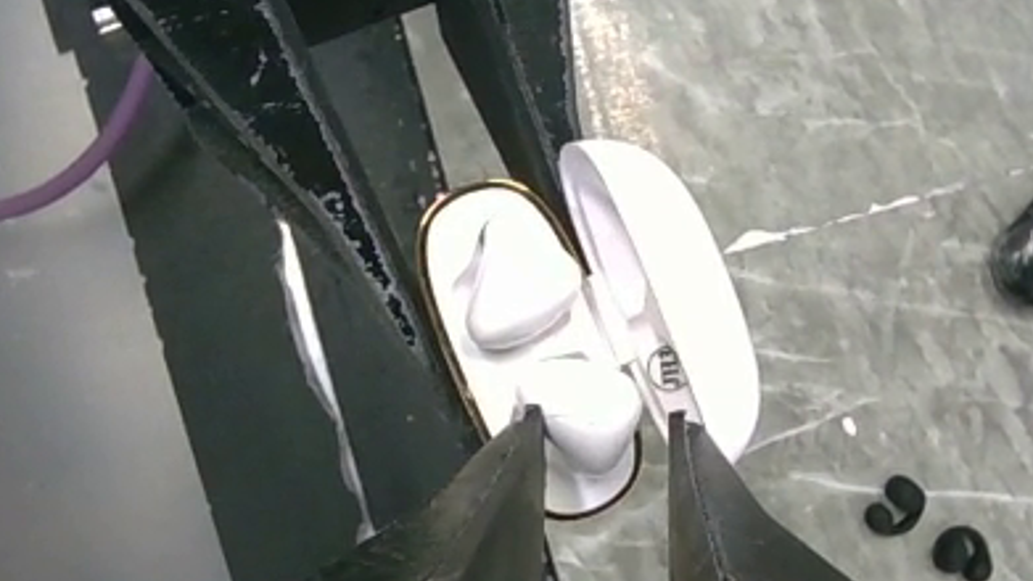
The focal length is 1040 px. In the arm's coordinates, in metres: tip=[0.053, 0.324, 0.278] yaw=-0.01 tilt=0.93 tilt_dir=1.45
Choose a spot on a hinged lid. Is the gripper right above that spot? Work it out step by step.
Hinged lid: at (677, 305)
Spot straight below the gripper: (599, 442)
Offset right in the picture: about 0.010 m
Offset up in the picture: about 0.020 m
Picture right, in the arm's axes = (cos(yaw), sin(yaw)) = (cos(-0.01), sin(-0.01)) = (1.000, -0.010)
Picture up, in the arm's axes = (-sin(yaw), cos(yaw)) = (0.010, 1.000)
Move = offset right * picture right + offset up * picture up = 0.010 * (1.000, -0.010) + 0.020 * (0.010, 1.000) = (0.010, 0.020) m
Target = tip + move = (0.053, 0.324) + (0.010, 0.020) = (0.063, 0.344) m
Distance to move = sqrt(0.010^2 + 0.020^2) = 0.022 m
Lined up (within 0.02 m)? 0.022 >= 0.02, so no
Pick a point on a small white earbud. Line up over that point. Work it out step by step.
Small white earbud: at (587, 405)
Spot straight below the gripper: (599, 442)
Offset right in the picture: about -0.002 m
Offset up in the picture: about 0.006 m
Picture right, in the arm's axes = (cos(yaw), sin(yaw)) = (cos(-0.01), sin(-0.01)) = (1.000, -0.010)
Picture up, in the arm's axes = (-sin(yaw), cos(yaw)) = (0.010, 1.000)
Move = offset right * picture right + offset up * picture up = -0.002 * (1.000, -0.010) + 0.006 * (0.010, 1.000) = (-0.002, 0.006) m
Target = tip + move = (0.053, 0.324) + (-0.002, 0.006) = (0.051, 0.330) m
Distance to move = sqrt((-0.002)^2 + 0.006^2) = 0.006 m
Lined up to begin with (within 0.02 m)? 0.006 < 0.02, so yes
